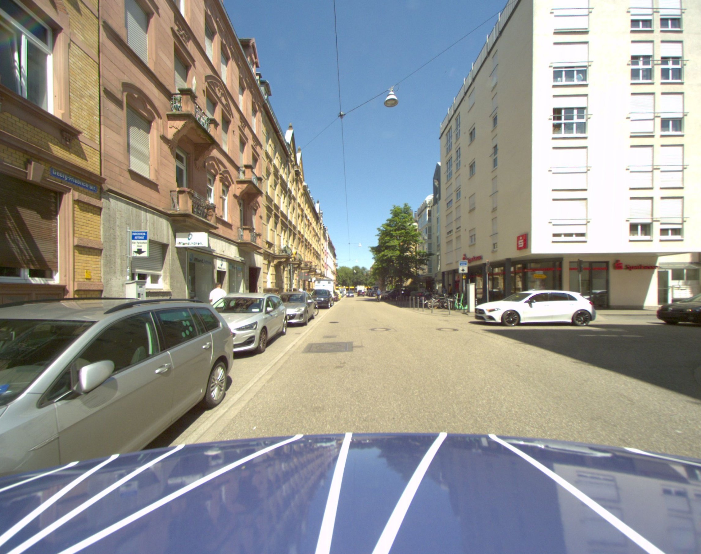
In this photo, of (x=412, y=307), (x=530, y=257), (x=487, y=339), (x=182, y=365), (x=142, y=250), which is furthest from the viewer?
(x=412, y=307)

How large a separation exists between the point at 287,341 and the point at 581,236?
15868 millimetres

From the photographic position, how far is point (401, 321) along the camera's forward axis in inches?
541

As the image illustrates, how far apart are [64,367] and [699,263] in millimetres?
28435

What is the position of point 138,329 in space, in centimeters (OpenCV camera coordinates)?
(-208, 52, 270)

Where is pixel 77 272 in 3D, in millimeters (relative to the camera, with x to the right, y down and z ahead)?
(-6540, -91, 6673)

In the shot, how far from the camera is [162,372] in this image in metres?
2.71

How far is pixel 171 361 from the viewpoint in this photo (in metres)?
2.89

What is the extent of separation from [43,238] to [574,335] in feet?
48.3

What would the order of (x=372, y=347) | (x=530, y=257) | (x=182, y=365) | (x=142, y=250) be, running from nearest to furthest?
(x=182, y=365), (x=372, y=347), (x=142, y=250), (x=530, y=257)

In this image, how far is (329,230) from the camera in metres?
77.9

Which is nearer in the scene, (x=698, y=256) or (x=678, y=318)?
(x=678, y=318)

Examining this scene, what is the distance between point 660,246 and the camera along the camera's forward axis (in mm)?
14658

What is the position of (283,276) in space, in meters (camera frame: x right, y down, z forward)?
(-6.57, -0.05, 27.46)

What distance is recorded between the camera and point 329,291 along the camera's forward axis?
80.1 feet

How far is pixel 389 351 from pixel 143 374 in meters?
5.63

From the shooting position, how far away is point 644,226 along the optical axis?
51.1ft

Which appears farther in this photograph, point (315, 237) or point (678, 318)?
point (315, 237)

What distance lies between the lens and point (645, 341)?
8.31m

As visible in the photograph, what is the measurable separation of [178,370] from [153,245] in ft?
27.8

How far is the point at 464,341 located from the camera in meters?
8.42

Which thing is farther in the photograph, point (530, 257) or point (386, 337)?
point (530, 257)

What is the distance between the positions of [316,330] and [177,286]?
17.9ft
